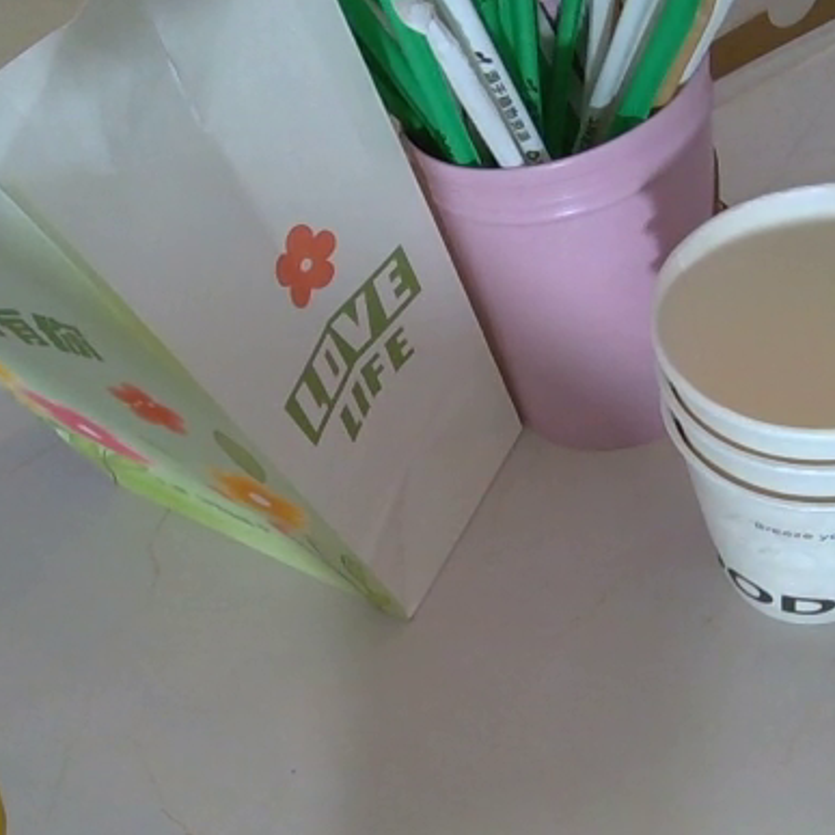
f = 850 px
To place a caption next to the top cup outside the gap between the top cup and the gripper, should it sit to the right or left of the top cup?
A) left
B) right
B
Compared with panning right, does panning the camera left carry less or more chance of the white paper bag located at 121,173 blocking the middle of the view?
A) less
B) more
B
